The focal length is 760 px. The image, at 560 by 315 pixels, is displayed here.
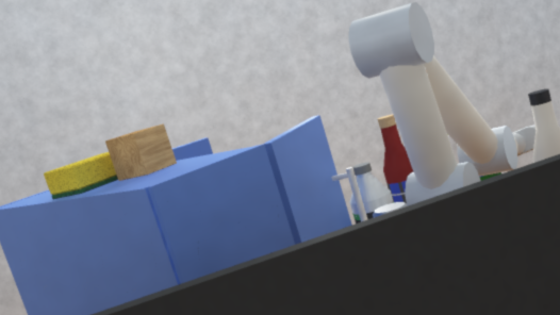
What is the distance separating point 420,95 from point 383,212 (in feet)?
0.594

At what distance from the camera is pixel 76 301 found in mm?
1079

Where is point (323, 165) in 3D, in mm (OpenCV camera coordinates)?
(64, 12, 1129)

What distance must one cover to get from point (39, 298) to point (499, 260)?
75.1 cm

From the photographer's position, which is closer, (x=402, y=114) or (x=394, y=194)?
(x=402, y=114)

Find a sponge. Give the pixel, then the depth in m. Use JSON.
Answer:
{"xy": [81, 176], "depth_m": 1.030}

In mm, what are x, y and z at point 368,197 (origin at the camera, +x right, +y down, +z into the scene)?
(141, 63, 1198)

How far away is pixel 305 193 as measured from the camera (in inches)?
40.54

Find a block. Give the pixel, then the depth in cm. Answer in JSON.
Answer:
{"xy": [141, 152], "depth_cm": 101.3}

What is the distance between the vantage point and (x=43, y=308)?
3.842 feet

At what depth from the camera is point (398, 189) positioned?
4.370 feet

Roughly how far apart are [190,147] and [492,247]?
822 millimetres

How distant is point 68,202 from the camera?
3.279 ft

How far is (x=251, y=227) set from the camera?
3.057 feet

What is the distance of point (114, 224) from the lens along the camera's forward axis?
930mm

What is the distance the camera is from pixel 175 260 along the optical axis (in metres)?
0.861

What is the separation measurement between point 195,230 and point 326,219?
0.261 m
